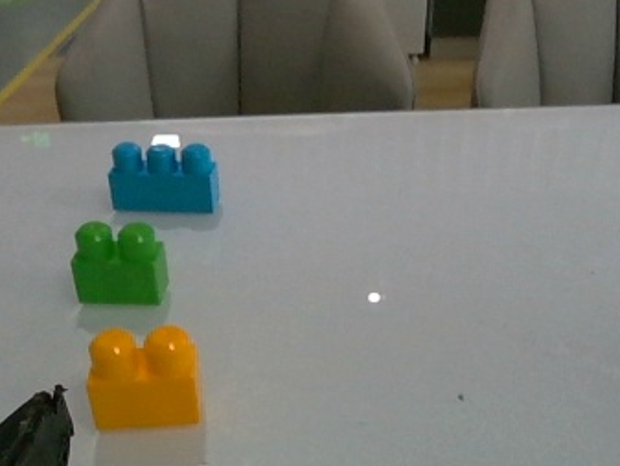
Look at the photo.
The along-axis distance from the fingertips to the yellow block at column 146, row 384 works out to 25 cm.
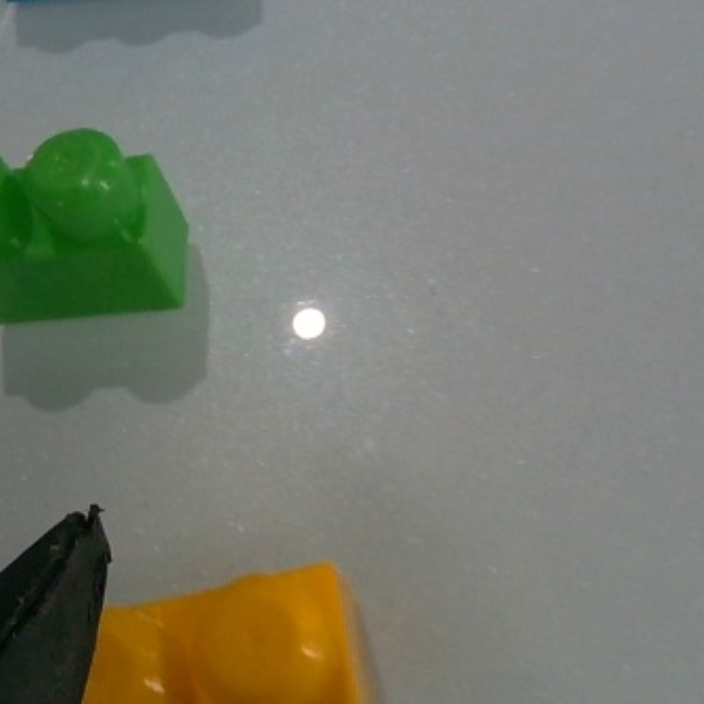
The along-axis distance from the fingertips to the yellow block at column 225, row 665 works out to 3 cm.
